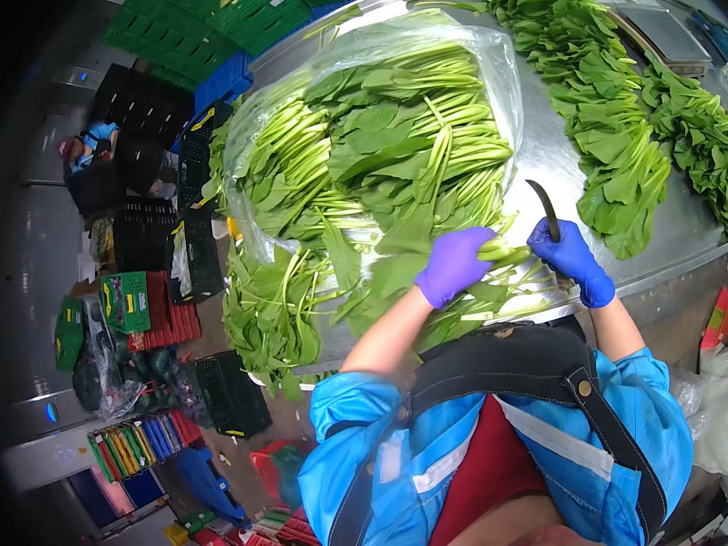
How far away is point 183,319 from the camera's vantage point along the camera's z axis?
1.952m

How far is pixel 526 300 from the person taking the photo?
468 mm

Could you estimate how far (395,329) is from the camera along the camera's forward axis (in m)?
0.358

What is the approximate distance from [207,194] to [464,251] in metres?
1.238

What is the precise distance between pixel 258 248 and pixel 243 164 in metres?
0.242

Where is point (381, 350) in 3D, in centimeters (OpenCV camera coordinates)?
(2.2, 10.1, 35.7)

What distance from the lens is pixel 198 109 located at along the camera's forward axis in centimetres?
184.9

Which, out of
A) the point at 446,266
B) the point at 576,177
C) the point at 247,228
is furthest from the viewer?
the point at 247,228

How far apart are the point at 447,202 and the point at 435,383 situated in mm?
332

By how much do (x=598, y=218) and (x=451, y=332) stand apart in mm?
375

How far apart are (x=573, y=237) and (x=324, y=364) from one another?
0.565 metres

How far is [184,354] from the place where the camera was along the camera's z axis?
7.853 ft

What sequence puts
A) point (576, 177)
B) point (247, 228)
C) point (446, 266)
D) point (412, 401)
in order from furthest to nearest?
point (247, 228) > point (576, 177) > point (446, 266) > point (412, 401)

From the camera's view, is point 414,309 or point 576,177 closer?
point 414,309

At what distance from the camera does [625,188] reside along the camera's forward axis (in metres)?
0.325

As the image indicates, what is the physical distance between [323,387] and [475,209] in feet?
1.257

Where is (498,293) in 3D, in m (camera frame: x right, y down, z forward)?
(0.239, 0.034, 0.458)

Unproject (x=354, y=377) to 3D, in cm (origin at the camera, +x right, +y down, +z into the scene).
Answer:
(-1.3, 12.7, 32.8)

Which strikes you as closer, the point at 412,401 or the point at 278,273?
the point at 412,401

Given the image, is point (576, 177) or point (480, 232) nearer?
point (480, 232)

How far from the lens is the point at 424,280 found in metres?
0.358

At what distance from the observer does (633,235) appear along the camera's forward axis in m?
0.348

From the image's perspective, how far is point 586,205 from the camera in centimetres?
40.7
